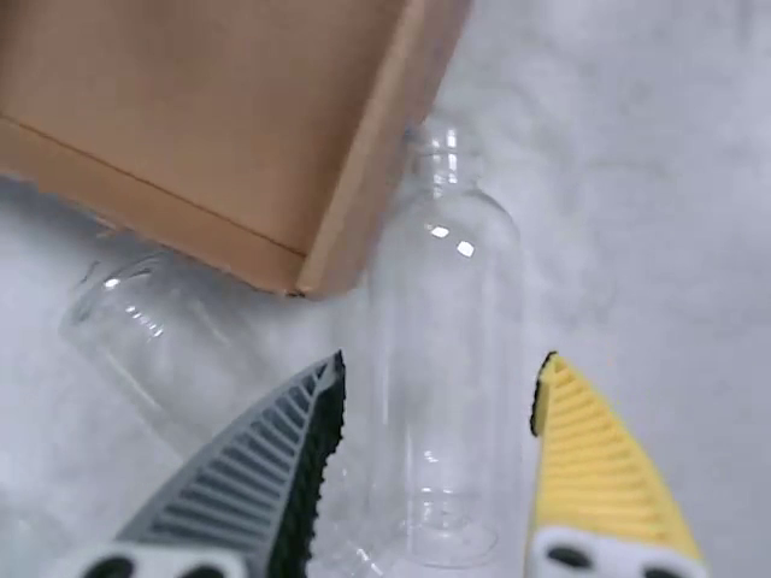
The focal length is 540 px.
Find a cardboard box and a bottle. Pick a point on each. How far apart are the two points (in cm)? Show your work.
Cardboard box: at (229, 129), depth ~ 18.3 cm
Bottle: at (446, 276), depth ~ 17.8 cm
Offset across the image ~ 8.8 cm
Depth offset = 18.3 - 17.8 = 0.5 cm
Straight-line distance = sqrt(offset across the image**2 + depth offset**2) = sqrt(8.8**2 + 0.5**2) = 8.8 cm
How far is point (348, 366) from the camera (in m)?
0.18
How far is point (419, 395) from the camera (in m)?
0.18
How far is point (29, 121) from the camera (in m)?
0.20
